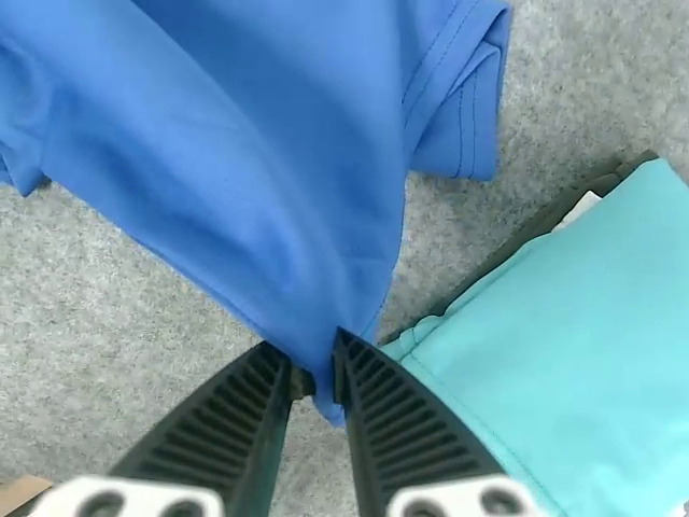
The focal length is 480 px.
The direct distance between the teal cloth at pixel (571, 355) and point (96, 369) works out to 0.232 meters.
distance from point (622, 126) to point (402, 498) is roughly 0.246 meters
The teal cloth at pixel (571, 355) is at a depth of 0.214 meters.
